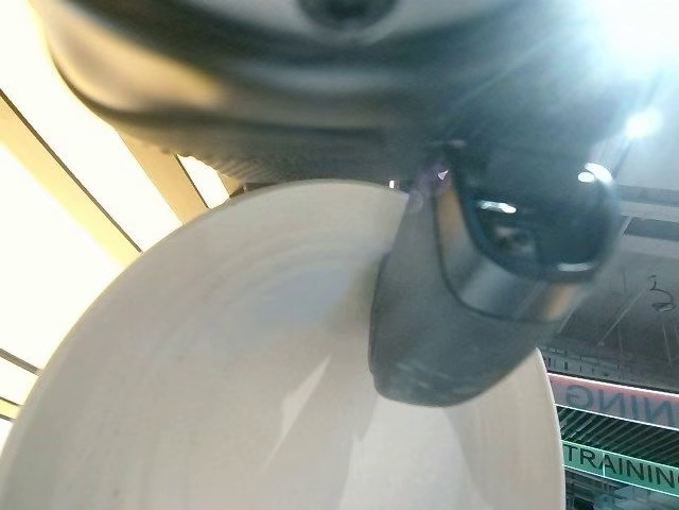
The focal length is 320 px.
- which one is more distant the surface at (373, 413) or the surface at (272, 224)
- The surface at (373, 413)
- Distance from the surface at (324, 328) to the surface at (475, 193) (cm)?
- 5 cm
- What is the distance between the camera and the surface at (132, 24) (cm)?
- 7 cm
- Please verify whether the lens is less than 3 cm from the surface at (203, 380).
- No
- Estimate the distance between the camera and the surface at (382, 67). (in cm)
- 7 cm
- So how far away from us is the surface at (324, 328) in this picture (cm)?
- 8 cm
